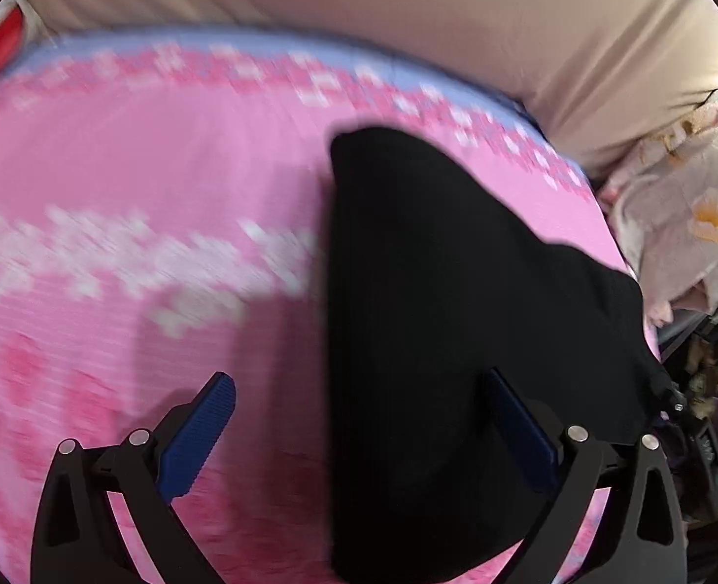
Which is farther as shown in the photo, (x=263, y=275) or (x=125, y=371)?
(x=263, y=275)

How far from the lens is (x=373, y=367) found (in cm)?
11.4

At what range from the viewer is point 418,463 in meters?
0.094

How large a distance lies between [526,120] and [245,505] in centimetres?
69.0

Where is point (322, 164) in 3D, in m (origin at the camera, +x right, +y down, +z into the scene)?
(-0.028, -0.099, 0.221)

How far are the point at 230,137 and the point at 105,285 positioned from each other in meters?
0.149

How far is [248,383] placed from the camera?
133 mm

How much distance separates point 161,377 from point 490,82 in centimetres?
58.4

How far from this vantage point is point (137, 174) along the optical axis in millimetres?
157

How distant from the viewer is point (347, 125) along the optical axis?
261 mm

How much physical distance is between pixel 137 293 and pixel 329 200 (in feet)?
0.458

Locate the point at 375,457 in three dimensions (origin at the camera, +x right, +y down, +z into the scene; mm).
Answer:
(6, 60, 98)

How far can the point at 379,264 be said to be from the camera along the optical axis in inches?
5.25

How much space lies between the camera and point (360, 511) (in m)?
0.093

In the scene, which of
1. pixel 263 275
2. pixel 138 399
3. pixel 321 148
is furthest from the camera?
pixel 321 148

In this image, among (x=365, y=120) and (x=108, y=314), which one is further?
(x=365, y=120)

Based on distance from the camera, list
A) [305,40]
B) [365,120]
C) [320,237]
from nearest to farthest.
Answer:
[320,237] < [365,120] < [305,40]

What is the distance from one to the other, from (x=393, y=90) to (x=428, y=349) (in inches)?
14.42

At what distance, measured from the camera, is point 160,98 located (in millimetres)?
198

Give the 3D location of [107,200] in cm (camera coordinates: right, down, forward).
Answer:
(-16.6, -5.8, 14.1)

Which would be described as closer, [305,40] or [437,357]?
[437,357]

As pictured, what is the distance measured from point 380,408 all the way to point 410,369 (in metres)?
0.018

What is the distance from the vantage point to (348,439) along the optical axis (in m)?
0.107
